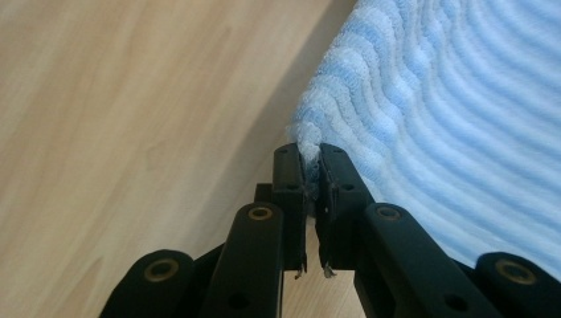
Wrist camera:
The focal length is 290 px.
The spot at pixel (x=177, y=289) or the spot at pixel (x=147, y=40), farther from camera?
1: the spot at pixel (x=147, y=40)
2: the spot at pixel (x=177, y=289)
1
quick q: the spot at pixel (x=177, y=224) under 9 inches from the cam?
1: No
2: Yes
2
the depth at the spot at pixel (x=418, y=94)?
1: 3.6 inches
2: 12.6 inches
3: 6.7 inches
3
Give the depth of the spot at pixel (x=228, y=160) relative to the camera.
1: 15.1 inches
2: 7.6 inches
2
